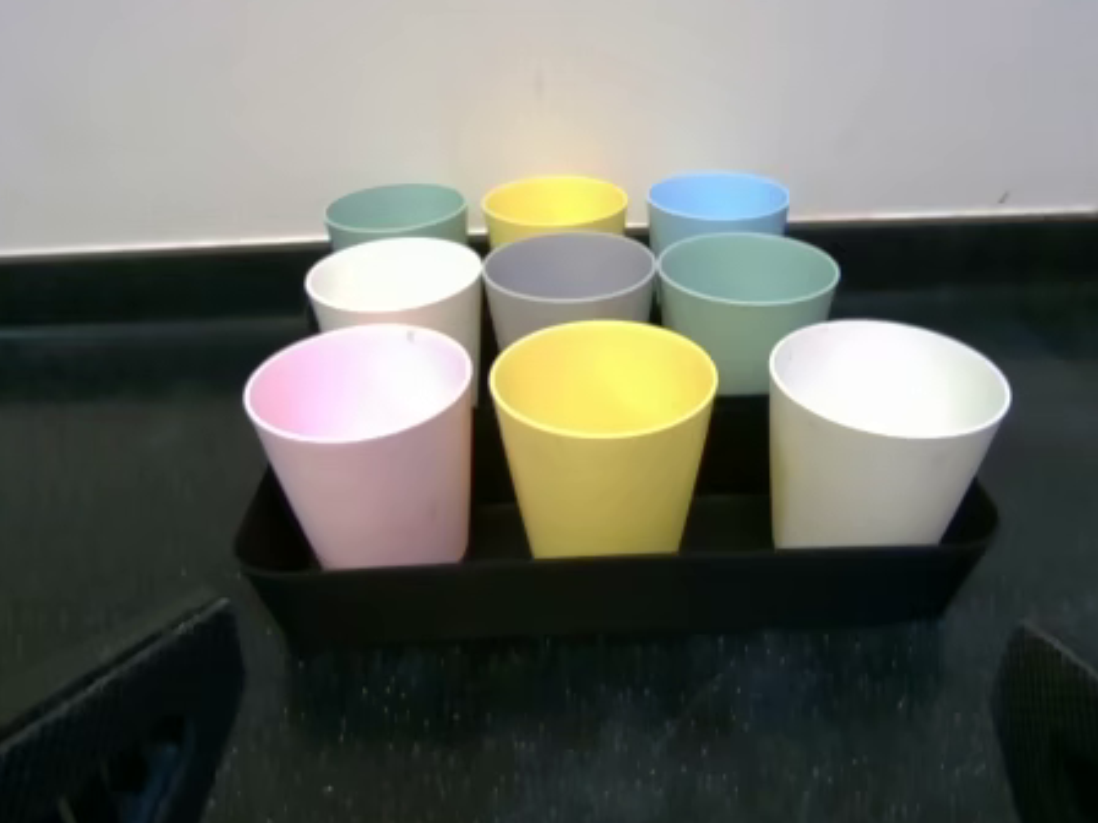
The white cup at pixel (890, 398) is roughly 6.8 cm across.
The pink cup at pixel (356, 395) is roughly 6.5 cm across.
Of the two, the yellow cup at pixel (540, 199) and the white cup at pixel (890, 398), the one nearest the camera is the white cup.
The camera is separated from the black tray by 26.7 cm.
